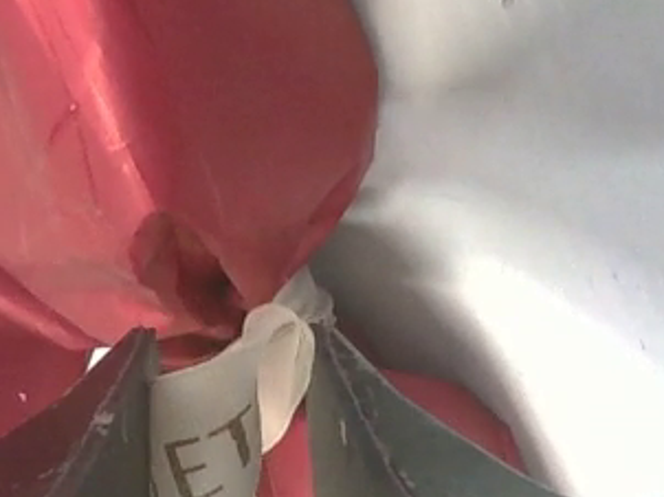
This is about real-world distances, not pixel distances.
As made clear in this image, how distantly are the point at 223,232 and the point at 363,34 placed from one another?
4.6cm

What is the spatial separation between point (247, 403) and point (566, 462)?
0.261ft

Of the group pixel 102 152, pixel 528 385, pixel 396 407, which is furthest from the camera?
pixel 528 385

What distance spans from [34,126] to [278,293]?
65 millimetres

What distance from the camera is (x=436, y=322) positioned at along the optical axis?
0.643 ft

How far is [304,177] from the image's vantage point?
0.518 ft

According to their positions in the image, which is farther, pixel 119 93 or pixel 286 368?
pixel 286 368

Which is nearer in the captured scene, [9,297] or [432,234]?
[432,234]

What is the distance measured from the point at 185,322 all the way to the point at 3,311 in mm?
98

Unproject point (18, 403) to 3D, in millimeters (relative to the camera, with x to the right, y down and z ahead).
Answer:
(-94, 47, 256)

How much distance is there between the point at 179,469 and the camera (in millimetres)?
138

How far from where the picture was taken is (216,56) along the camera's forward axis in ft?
0.449

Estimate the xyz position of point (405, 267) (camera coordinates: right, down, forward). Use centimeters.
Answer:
(1.6, 0.4, 19.3)

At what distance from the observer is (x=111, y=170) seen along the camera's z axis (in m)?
0.134

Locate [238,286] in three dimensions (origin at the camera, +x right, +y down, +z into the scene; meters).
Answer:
(-0.017, 0.007, 0.158)

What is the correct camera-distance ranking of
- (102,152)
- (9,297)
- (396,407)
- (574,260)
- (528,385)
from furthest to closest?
(9,297) > (528,385) > (574,260) > (102,152) > (396,407)

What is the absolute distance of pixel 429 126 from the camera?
0.165 m

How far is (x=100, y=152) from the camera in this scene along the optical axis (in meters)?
0.132

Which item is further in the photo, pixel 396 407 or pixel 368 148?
pixel 368 148

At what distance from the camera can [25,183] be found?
146mm

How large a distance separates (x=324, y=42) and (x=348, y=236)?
58 mm

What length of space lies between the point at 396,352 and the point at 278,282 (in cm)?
5.6

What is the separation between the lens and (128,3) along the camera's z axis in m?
0.122
